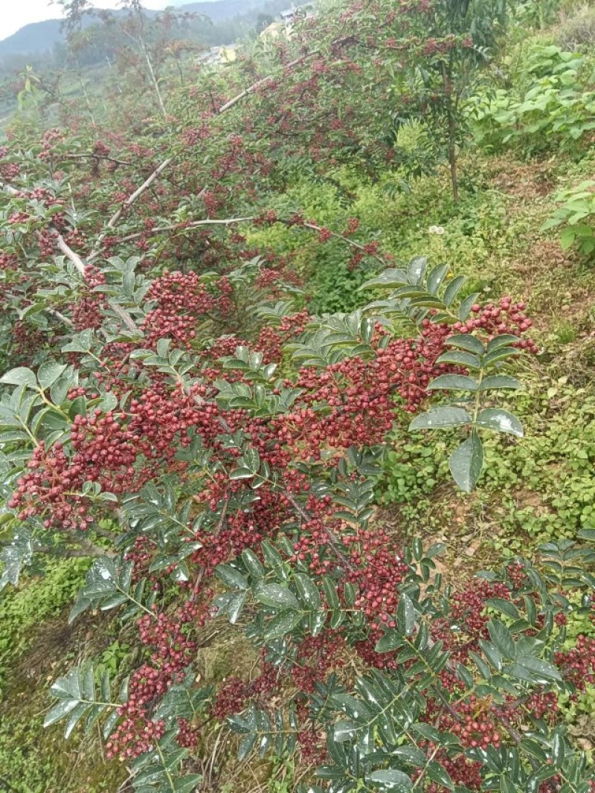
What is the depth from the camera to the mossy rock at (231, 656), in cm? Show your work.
Edge pixels: (197, 655), (259, 655)
Physical size across the line of sight ≈ 32.1 cm
Size in the image = 259 − 197 = 62 px
Focal length ≈ 490 px
Depth = focal length × physical size / size in the image = 490 × 32.1 / 62 = 253.7 cm
